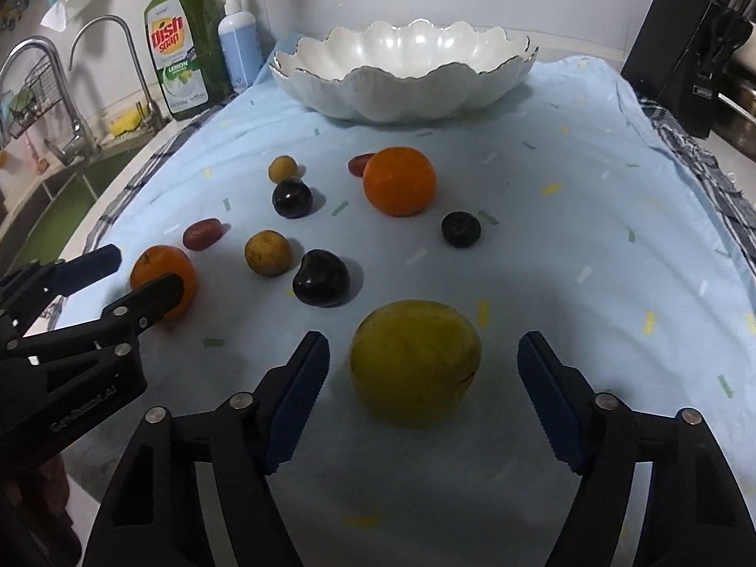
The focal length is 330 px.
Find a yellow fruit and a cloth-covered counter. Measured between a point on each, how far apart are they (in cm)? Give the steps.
Yellow fruit: pixel (415, 362), depth ≈ 9.6 cm
Cloth-covered counter: pixel (602, 221), depth ≈ 19.1 cm
Difference in the image plane ≈ 13.2 cm
Depth difference = 19.1 - 9.6 = 9.5 cm
Straight-line distance = sqrt(difference in the image plane^2 + depth difference^2) = sqrt(13.2^2 + 9.5^2) = 16.3 cm
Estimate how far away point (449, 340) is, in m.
0.101
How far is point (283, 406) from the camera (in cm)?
7.1
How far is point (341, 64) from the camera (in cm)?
37.5
